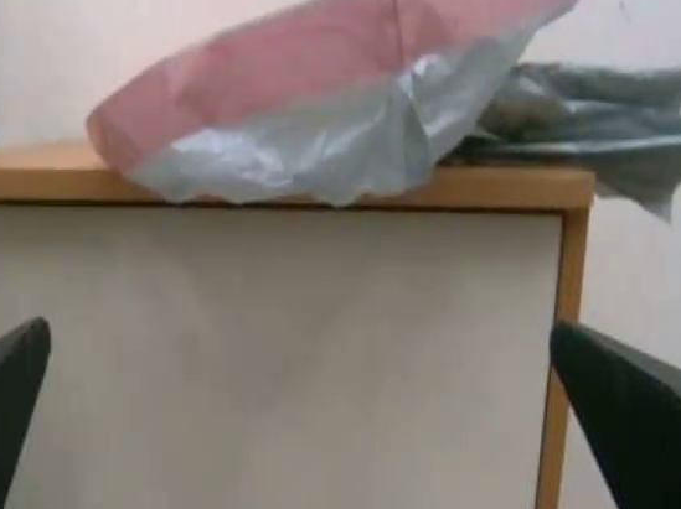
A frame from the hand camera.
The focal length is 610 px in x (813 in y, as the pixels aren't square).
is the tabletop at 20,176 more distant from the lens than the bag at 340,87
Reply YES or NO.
YES
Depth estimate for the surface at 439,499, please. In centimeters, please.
36.0 cm
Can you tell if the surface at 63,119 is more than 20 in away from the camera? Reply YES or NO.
YES
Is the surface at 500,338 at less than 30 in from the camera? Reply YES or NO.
YES
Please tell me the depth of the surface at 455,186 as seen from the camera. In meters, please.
0.318 m
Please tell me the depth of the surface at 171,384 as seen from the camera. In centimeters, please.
33.4 cm
